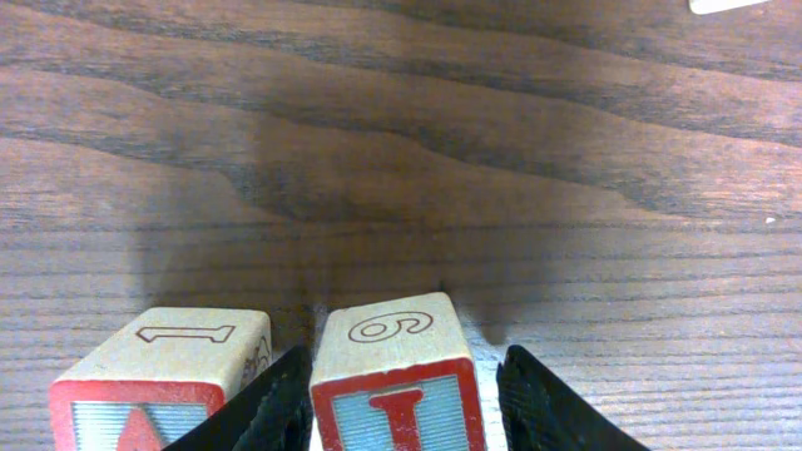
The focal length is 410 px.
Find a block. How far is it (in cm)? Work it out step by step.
Pixel: (394, 392)
Endpoints: (311, 393), (474, 369)
Apparent size = sqrt((474 - 311)**2 + (393 - 369)**2) = 165 px
Physical size ~ 2.8 cm
Depth = focal length * physical size / apparent size = 410 * 2.8 / 165 = 7.0 cm
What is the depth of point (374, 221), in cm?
9.4
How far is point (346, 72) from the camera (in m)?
0.086
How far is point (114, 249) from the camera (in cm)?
9.1
